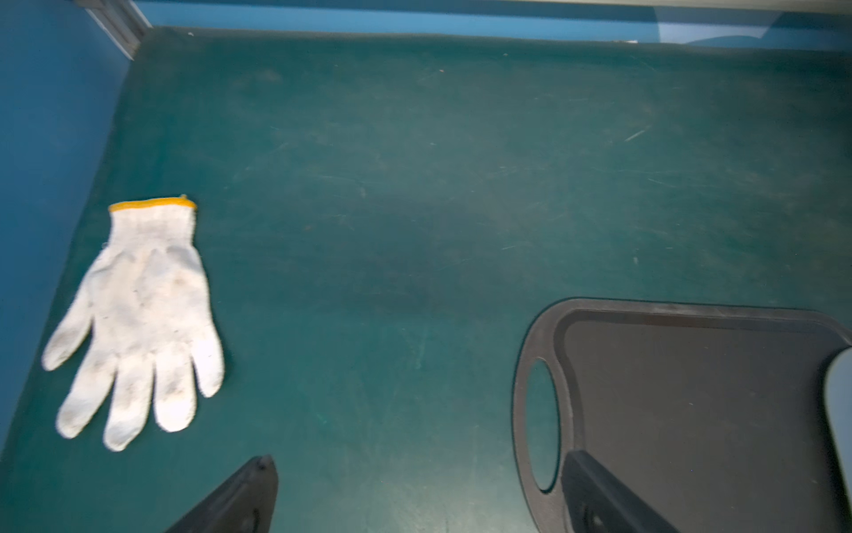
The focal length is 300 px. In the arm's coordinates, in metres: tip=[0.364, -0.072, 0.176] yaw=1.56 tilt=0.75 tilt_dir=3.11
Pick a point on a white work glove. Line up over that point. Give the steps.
White work glove: at (140, 302)
Where the gripper would land: (418, 403)
Offset right in the image: about -0.242 m
Offset up in the image: about 0.078 m
Image right, in the arm's axes = (cos(yaw), sin(yaw)) = (cos(1.56), sin(1.56)) = (0.011, 1.000)
Image up, in the arm's axes = (-sin(yaw), cos(yaw)) = (-1.000, 0.011)
Move = offset right * image right + offset up * image up = -0.242 * (0.011, 1.000) + 0.078 * (-1.000, 0.011) = (-0.081, -0.241) m
New position = tip + move = (0.364, -0.072) + (-0.081, -0.241) = (0.283, -0.313) m
Distance to move = sqrt((-0.081)^2 + (-0.241)^2) = 0.254 m
Already lined up (within 0.02 m)? 0.254 >= 0.02, so no
